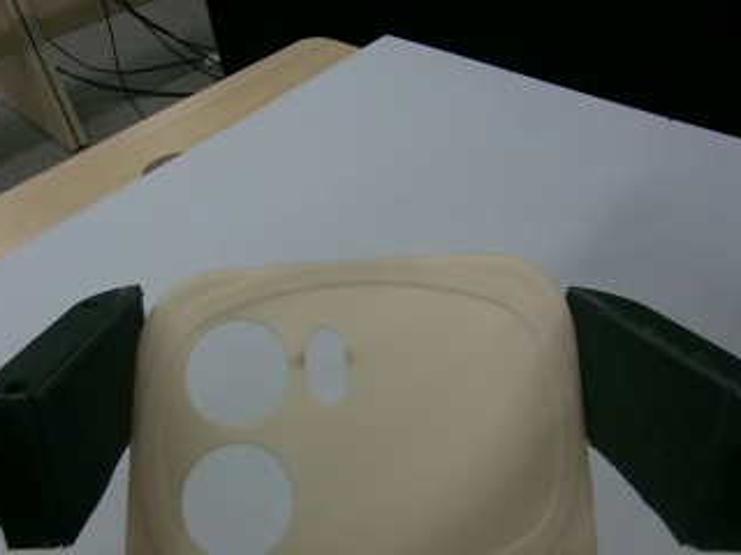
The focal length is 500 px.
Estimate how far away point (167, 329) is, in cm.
8.7
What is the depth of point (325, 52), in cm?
50.4
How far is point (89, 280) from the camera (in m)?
0.29
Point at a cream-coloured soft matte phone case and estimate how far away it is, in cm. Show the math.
Location: (417, 456)
Edges: (137, 404), (580, 404)
Apparent span = 580 − 137 = 443 px
Physical span ≈ 7.5 cm
Distance from the camera = focal length × physical span / apparent span = 500 × 7.5 / 443 = 8.5 cm
